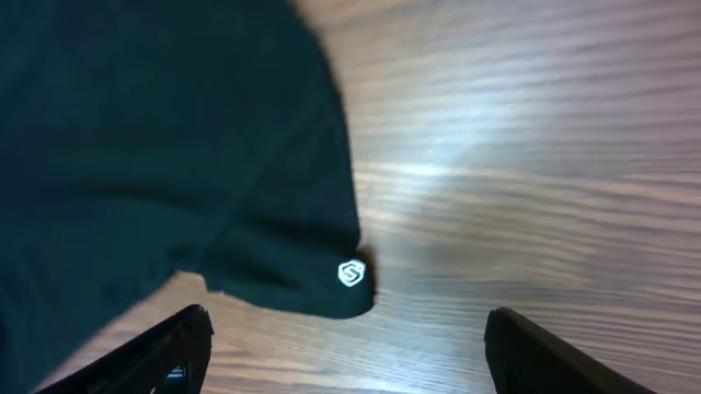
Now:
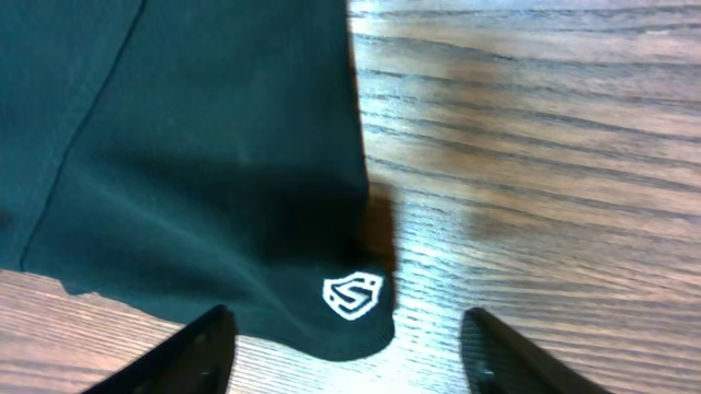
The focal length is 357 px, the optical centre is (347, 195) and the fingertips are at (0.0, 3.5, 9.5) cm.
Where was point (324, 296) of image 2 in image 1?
[338, 274]
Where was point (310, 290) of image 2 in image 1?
[330, 268]
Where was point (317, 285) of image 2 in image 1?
[333, 265]
